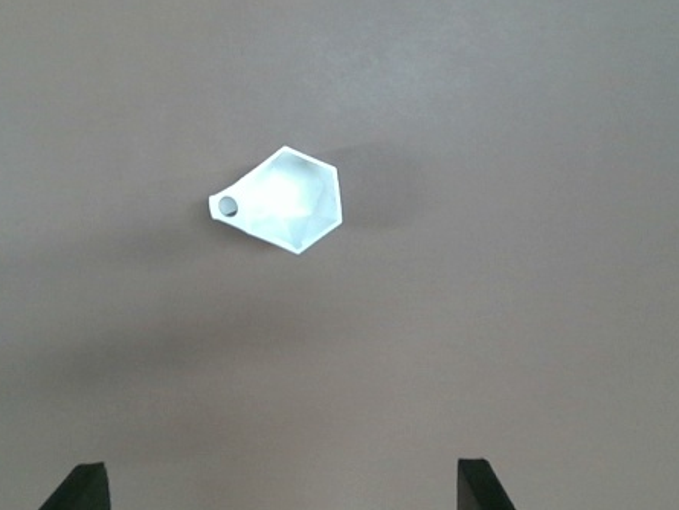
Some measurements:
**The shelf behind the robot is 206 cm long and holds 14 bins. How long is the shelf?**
206 cm

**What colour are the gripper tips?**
Black

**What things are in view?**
A small angular object with a hole at one end, a plain surface, and two dark gripper tips.

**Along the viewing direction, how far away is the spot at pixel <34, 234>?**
About 561 mm

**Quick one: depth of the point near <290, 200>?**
About 536 mm

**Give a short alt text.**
A pale, angular item with a holed tab lies on a plain surface, seen from above by a gripper.

